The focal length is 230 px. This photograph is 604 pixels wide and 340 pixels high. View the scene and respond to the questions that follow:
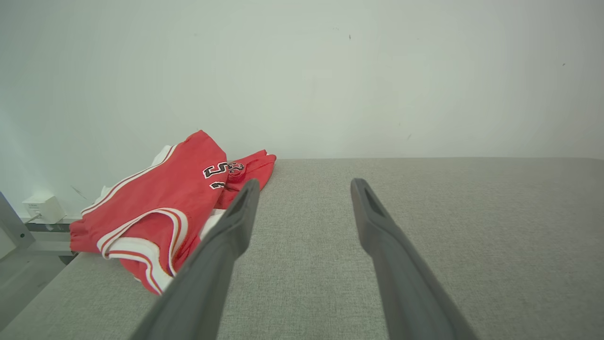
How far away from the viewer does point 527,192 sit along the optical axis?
345 mm

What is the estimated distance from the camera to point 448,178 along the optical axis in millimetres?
390

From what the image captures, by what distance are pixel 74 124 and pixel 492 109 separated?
1176 millimetres

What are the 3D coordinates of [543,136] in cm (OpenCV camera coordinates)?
(69.9, -7.9, 63.1)

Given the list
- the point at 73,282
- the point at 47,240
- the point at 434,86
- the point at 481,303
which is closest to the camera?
the point at 481,303

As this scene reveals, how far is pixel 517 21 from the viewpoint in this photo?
51.7 cm

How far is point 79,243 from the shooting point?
27.8cm

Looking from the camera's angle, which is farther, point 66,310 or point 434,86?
point 434,86

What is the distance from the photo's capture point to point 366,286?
0.725 ft

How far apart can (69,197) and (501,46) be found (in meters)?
1.362

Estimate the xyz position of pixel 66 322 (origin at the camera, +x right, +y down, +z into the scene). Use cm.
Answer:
(-22.5, 15.3, 20.3)

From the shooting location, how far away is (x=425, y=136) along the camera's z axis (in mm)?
636

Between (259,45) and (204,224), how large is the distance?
45.9 cm

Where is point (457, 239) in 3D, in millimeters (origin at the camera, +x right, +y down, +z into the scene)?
(182, 88, 263)

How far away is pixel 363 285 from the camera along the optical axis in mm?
222

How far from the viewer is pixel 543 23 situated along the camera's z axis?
1.693 feet

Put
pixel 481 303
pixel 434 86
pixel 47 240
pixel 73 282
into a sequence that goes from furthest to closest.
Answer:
pixel 47 240, pixel 434 86, pixel 73 282, pixel 481 303

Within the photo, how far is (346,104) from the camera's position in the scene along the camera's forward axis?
23.78 inches

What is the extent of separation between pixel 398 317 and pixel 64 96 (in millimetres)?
910

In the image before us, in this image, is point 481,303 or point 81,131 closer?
point 481,303

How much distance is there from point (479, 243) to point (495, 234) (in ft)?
0.095

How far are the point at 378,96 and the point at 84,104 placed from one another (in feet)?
2.647

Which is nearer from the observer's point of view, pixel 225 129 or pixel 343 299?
pixel 343 299
